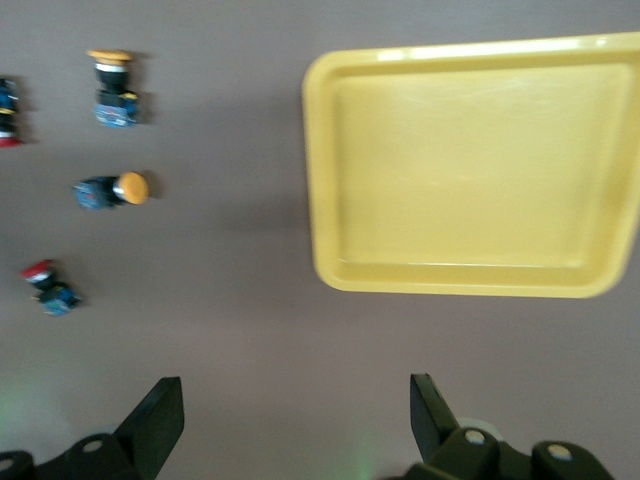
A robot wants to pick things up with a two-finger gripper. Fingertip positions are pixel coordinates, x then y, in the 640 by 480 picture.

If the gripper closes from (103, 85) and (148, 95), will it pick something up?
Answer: Yes

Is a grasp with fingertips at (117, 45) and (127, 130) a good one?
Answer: Yes

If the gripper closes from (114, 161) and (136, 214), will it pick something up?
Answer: Yes

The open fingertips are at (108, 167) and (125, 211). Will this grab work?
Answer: Yes

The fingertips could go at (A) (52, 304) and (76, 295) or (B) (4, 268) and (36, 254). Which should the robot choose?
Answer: A

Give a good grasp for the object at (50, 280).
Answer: [[33, 261], [73, 310]]

